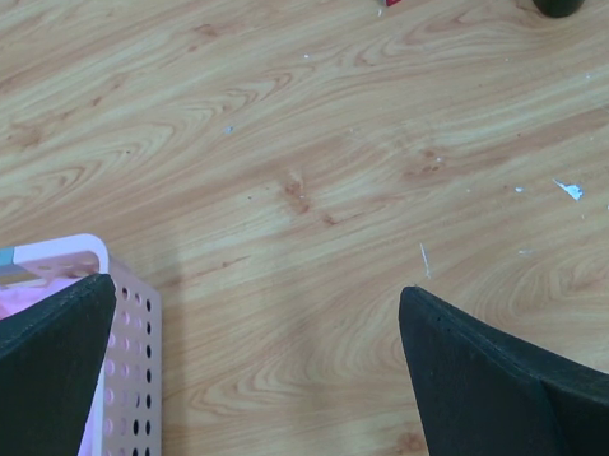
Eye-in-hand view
Fingertips to the pink basket at x=131, y=404: how far?
a. 29.6 cm
b. 16.5 cm
c. 53.1 cm
b
